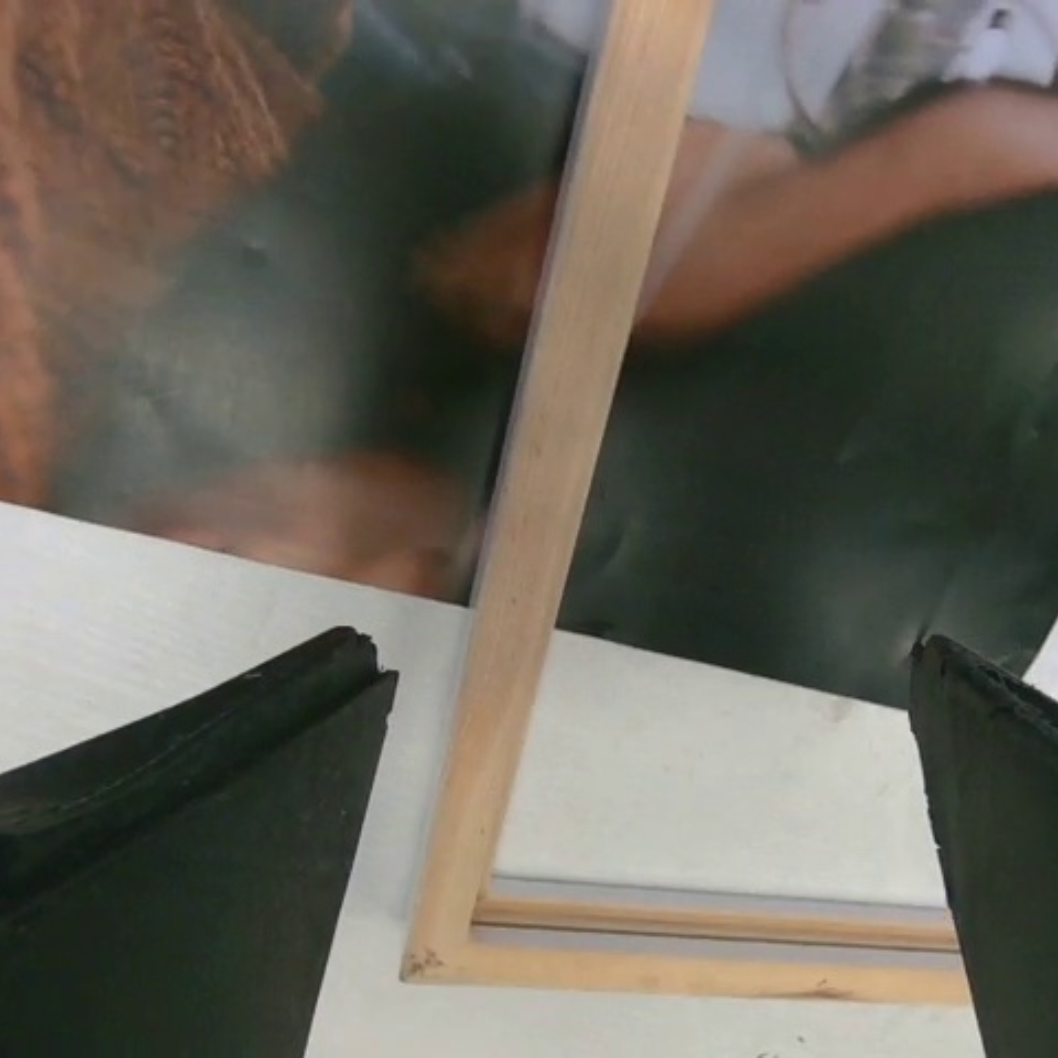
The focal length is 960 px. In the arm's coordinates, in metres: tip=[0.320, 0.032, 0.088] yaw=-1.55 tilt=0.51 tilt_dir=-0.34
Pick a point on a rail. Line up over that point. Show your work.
Rail: at (571, 375)
Where the gripper would land: (596, 499)
Offset right in the image ≈ -0.003 m
Offset up in the image ≈ 0.027 m
Image right, in the arm's axes = (cos(yaw), sin(yaw)) = (cos(-1.55), sin(-1.55)) = (0.021, -1.000)
Image up, in the arm's axes = (-sin(yaw), cos(yaw)) = (1.000, 0.021)
Move = offset right × image right + offset up × image up = -0.003 × (0.021, -1.000) + 0.027 × (1.000, 0.021) = (0.027, 0.004) m
New position = tip + move = (0.320, 0.032) + (0.027, 0.004) = (0.347, 0.036) m
Length of the move = √(0.027² + 0.004²) = 0.027 m
Lined up before the move (within 0.02 m)? 0.027 ≥ 0.02, so no
